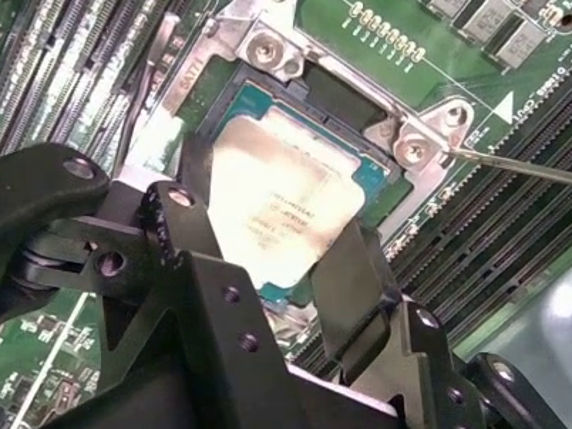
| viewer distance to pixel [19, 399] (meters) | 0.198 |
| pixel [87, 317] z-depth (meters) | 0.181 |
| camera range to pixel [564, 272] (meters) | 0.179 |
